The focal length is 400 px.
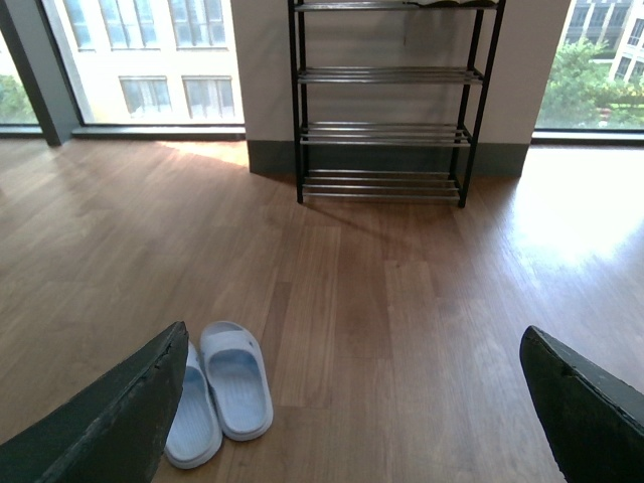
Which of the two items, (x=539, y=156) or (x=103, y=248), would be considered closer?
(x=103, y=248)

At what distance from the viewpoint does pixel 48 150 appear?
5.403 feet

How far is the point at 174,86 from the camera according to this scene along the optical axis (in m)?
1.71

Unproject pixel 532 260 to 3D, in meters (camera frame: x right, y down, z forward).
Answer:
(0.521, 0.034, 0.986)

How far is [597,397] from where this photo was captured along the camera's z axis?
7.4cm

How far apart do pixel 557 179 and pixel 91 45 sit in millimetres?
1891

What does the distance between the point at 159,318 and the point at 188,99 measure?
1.24m

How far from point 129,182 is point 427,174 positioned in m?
1.04

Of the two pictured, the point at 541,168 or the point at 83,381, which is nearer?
the point at 83,381

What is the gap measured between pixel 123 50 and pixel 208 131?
0.48 meters

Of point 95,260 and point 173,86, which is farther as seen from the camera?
point 173,86

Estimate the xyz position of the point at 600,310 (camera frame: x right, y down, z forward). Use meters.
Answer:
(0.581, 0.134, 0.830)

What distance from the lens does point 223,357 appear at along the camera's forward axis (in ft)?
2.25

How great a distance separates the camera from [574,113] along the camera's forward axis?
5.401ft

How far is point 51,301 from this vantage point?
0.87m

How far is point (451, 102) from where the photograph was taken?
1267 mm

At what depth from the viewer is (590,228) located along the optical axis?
110.5cm

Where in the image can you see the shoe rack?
[382,131]
